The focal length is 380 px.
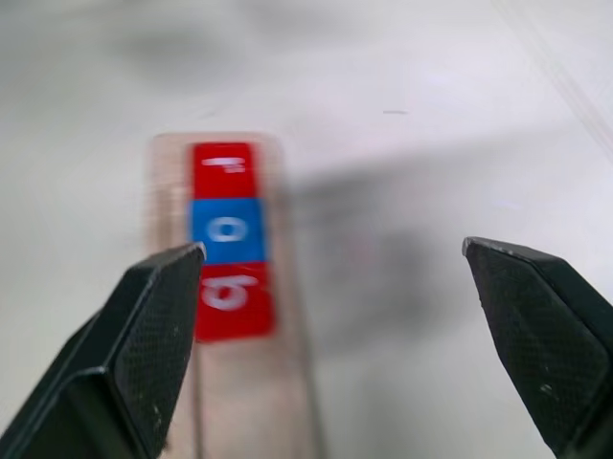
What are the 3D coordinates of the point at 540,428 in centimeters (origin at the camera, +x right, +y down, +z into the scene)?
(4.6, 3.9, 7.2)

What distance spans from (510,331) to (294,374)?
102mm

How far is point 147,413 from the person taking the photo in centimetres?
6.6

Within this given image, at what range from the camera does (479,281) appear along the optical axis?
0.10 meters

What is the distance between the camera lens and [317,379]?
0.16 metres

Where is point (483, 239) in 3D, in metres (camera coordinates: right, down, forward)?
(0.048, 0.003, 0.100)

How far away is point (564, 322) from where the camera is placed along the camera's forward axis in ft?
0.21

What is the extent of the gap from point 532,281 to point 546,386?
20 millimetres

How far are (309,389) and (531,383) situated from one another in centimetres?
10.3

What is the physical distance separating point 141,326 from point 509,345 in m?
0.08

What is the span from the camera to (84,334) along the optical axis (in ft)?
0.20

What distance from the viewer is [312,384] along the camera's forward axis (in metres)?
0.16

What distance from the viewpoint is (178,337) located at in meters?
0.08

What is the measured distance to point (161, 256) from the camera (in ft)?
0.28

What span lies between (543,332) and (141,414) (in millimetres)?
75

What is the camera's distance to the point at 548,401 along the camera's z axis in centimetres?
6.9

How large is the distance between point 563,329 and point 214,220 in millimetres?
134

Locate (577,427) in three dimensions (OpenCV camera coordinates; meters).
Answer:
(0.047, 0.034, 0.063)
